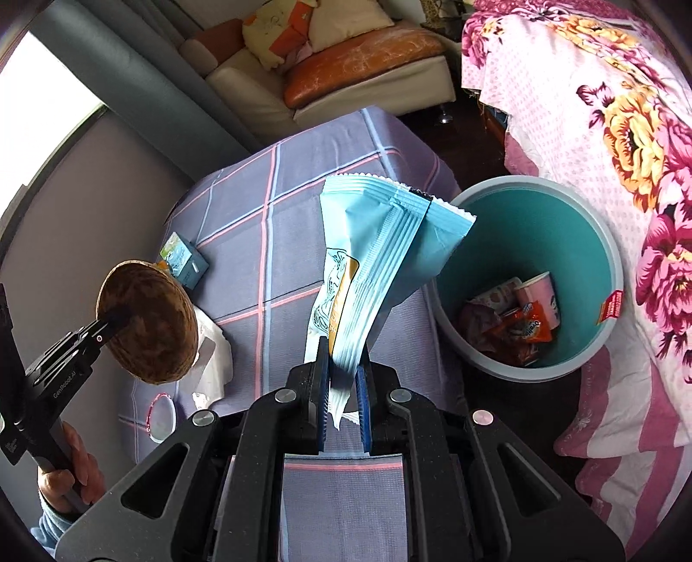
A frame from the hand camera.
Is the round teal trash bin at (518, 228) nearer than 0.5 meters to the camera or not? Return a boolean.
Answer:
True
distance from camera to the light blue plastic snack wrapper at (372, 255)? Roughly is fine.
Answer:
0.09 meters
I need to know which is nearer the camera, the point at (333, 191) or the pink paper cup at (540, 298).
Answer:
The point at (333, 191)
